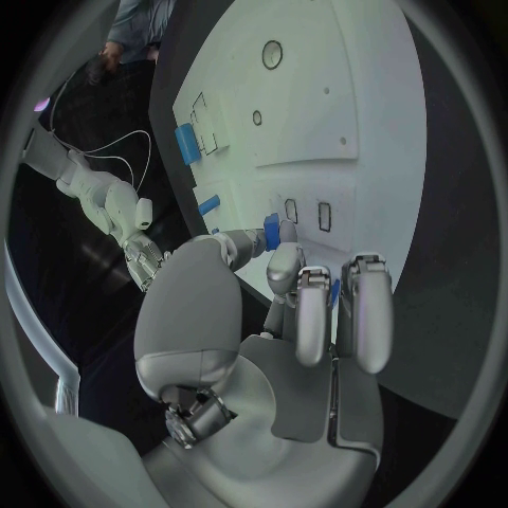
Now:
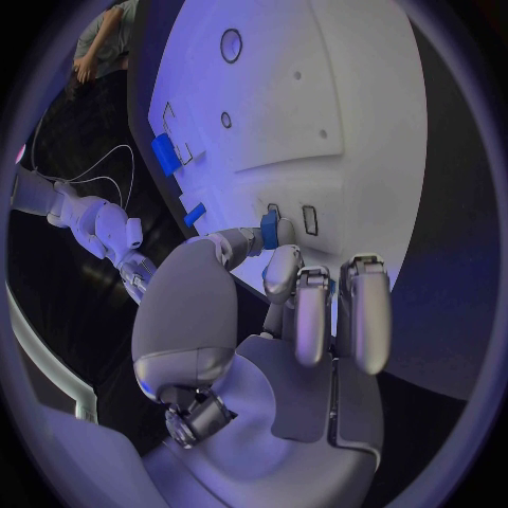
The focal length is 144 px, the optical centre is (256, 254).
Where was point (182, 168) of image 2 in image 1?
[201, 160]
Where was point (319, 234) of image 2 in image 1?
[331, 230]
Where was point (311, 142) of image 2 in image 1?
[332, 146]
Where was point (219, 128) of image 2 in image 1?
[249, 125]
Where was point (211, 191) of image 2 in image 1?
[228, 184]
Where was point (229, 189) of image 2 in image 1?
[247, 184]
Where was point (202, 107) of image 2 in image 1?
[234, 103]
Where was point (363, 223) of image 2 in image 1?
[371, 223]
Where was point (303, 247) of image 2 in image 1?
[313, 243]
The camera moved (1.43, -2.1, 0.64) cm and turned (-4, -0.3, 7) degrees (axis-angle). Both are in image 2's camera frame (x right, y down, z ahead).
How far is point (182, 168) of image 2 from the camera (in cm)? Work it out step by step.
Match in image 1: (201, 160)
Lens distortion: too large to triangulate
Depth by eye ≈ 22.9 cm
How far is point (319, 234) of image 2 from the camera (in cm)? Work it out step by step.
Match in image 1: (331, 230)
Lens distortion: too large to triangulate
Depth by eye ≈ 11.5 cm
